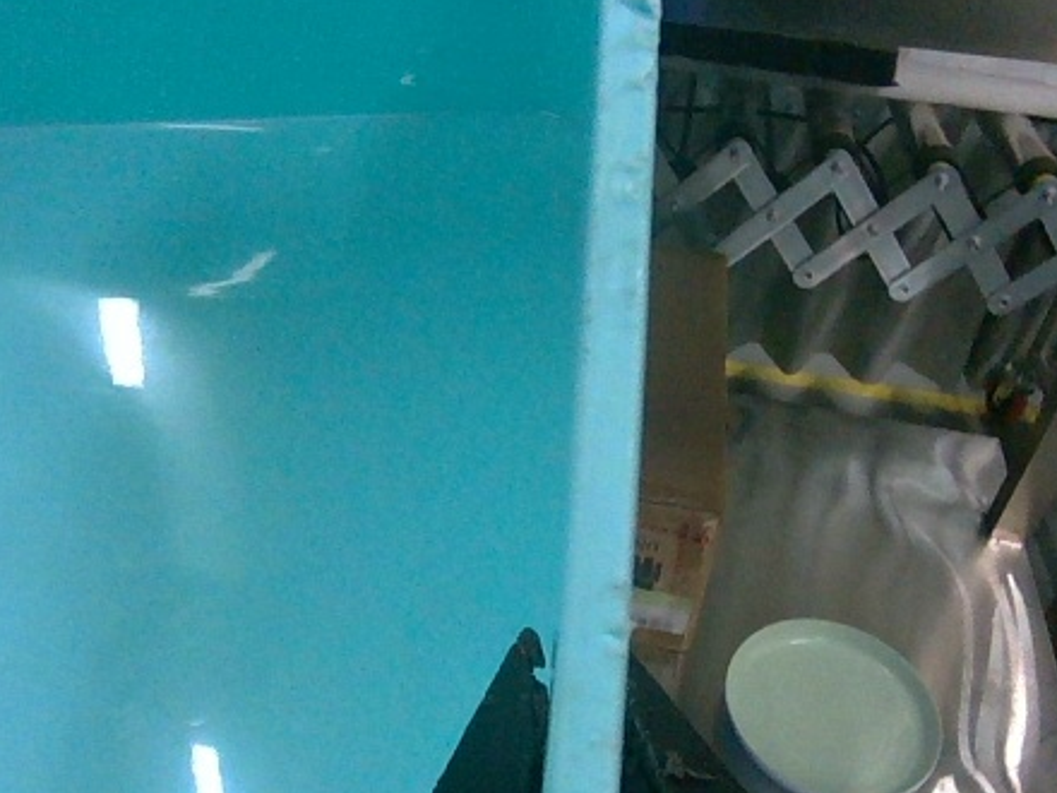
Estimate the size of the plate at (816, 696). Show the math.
Real size ≈ 18.7 cm
Endpoints: (754, 634), (912, 792)
Apparent size = √((912 − 754)² + (792 − 634)²) = 223 px
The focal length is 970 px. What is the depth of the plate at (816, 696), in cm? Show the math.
Distance = focal length × real size / apparent size = 970 × 18.7 / 223 = 81.3 cm
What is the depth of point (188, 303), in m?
0.168
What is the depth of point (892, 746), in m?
0.824
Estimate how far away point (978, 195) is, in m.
1.099
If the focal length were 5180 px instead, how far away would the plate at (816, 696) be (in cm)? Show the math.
Distance = focal length × real size / apparent size = 5180 × 18.7 / 223 = 434.4 cm
